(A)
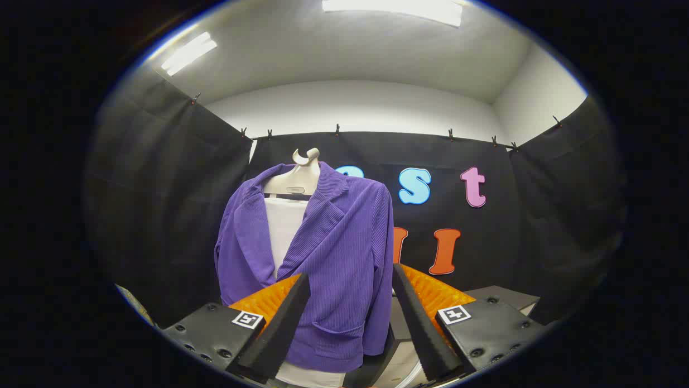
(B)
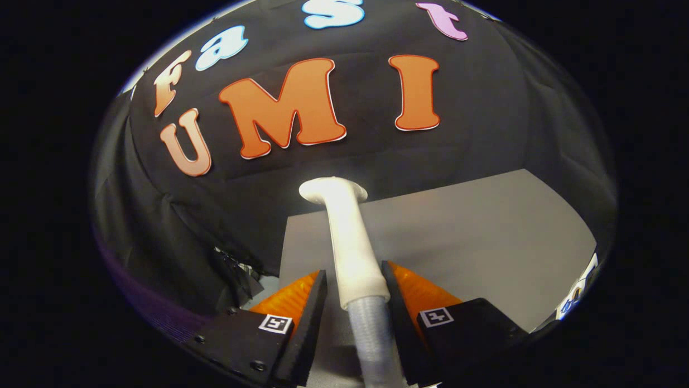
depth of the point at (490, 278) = 13.7 centimetres
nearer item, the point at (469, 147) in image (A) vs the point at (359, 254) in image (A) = the point at (359, 254) in image (A)
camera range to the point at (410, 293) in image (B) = 9.0 centimetres
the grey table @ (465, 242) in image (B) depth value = 19.2 centimetres
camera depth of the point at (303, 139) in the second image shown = 53.8 centimetres
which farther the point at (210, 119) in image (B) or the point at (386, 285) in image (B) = the point at (210, 119) in image (B)
